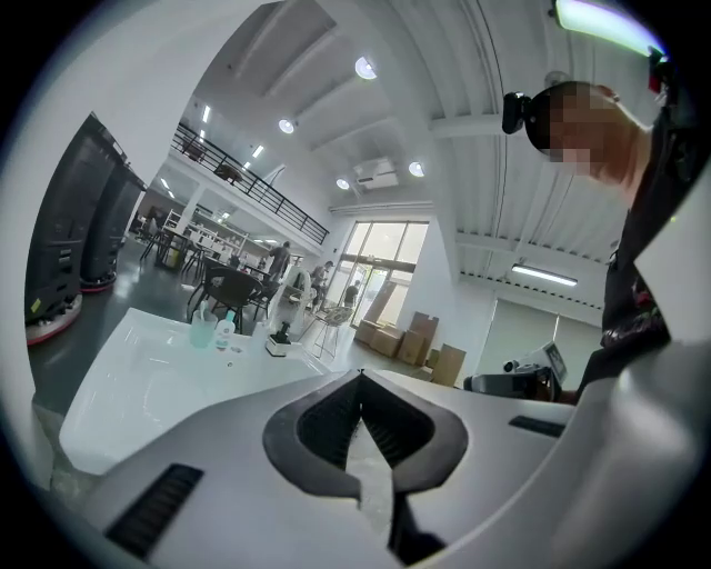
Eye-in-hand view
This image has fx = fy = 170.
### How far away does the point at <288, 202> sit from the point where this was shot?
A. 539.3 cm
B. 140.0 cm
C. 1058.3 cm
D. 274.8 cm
A. 539.3 cm

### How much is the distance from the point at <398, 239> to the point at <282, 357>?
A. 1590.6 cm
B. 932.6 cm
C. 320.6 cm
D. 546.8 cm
D. 546.8 cm

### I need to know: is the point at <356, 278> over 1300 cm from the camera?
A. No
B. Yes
A. No

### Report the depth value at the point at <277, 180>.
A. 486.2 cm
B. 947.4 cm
A. 486.2 cm

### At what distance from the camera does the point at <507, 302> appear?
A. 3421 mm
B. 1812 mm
A. 3421 mm

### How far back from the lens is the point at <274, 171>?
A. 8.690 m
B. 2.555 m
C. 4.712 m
C. 4.712 m

